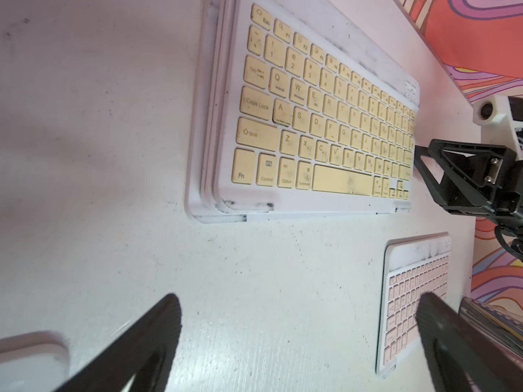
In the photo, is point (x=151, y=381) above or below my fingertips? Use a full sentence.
Point (x=151, y=381) appears below the fingertips in the photo.
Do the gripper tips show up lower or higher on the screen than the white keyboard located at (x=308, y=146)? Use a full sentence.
In the camera image, the gripper tips appear lower than the white keyboard located at (x=308, y=146).
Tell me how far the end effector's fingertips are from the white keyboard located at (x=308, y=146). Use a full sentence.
Distance from the claw tips to the white keyboard located at (x=308, y=146) is estimated at 0.101 m.
